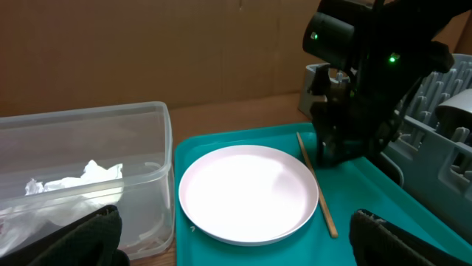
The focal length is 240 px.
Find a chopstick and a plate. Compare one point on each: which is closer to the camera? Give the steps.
Chopstick: at (333, 232), depth: about 27.9 cm
Plate: at (248, 188), depth: about 34.4 cm
Compare the depths: 27.9 < 34.4
Answer: chopstick
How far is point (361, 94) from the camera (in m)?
0.267
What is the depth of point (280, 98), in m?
0.659
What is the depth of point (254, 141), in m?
0.458
